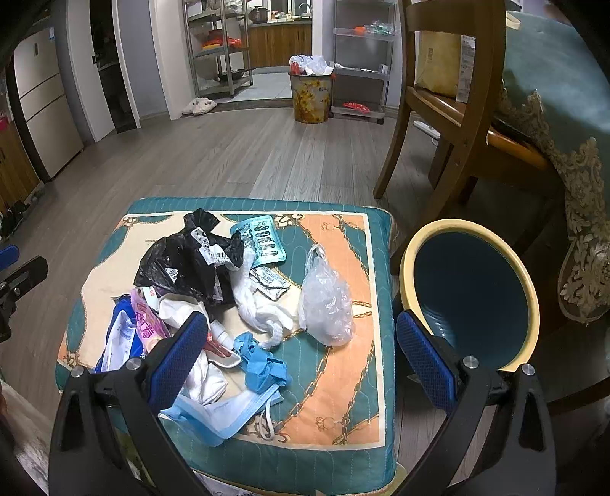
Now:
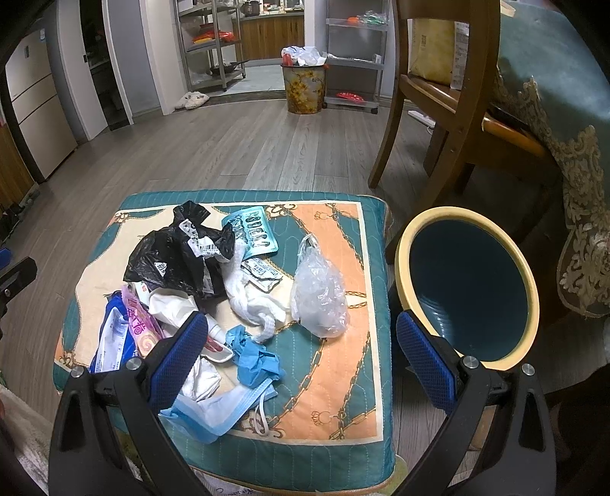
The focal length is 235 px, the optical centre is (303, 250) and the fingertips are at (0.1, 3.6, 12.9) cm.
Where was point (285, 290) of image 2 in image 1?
[292, 299]
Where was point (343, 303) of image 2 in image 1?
[349, 312]
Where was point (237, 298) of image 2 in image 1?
[245, 305]
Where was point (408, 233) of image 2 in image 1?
[413, 245]
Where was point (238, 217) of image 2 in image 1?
[247, 226]
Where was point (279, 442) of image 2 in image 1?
[283, 447]
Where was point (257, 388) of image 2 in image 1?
[263, 393]
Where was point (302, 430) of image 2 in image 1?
[306, 435]
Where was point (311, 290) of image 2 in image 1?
[318, 299]
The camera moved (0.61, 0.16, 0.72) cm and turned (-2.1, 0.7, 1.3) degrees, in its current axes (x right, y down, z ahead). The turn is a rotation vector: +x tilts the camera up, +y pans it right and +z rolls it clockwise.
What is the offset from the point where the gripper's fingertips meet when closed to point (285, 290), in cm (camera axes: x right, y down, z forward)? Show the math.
Same point in image 1: (292, 299)
Lens distortion: small
Without the rotation = (292, 299) rotated by (2.1, -0.7, -1.3) degrees = (290, 290)
Disparity in x = 290 − 285 = 5 px, too small to triangulate
Estimated depth ≈ 28.1 cm
Right of the camera = (x − centre x) × depth ÷ focal length = (285 − 303) × 28.1 ÷ 235 = -2.2 cm
Down from the camera = (y − centre y) × depth ÷ focal length = (290 − 250) × 28.1 ÷ 235 = 4.8 cm
Offset = (right, down, depth) − fingertips = (-2.2, 4.8, 28.1) − (0.1, 3.6, 12.9) = (-2.3, 1.2, 15.2) cm
Is that point where the fingertips would close? no
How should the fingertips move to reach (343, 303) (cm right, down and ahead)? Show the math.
Same point in image 1: (349, 312)
Lens distortion: small
Without the rotation = (349, 312) rotated by (2.1, -0.7, -1.3) degrees = (347, 302)
Disparity in x = 347 − 343 = 4 px, too small to triangulate
Estimated depth ≈ 23.4 cm
Right of the camera ≈ 4.1 cm
Down from the camera ≈ 5.5 cm
Offset = (right, down, depth) − fingertips = (4.1, 5.5, 23.4) − (0.1, 3.6, 12.9) = (4.0, 1.9, 10.5) cm
Is that point where the fingertips would close? no
